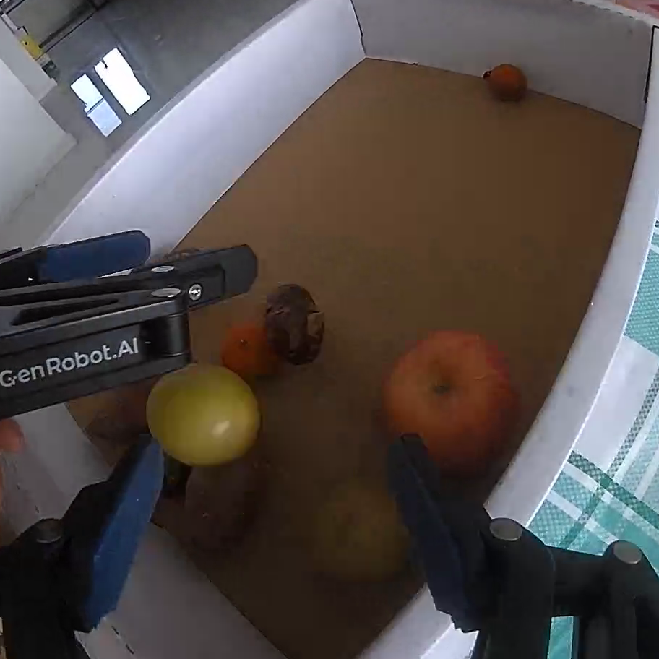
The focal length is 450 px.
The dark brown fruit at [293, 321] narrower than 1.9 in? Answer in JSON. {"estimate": true}
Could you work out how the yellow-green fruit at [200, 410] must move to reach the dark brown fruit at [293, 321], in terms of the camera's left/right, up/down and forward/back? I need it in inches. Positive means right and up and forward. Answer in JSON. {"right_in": 2, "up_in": 2, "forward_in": 1}
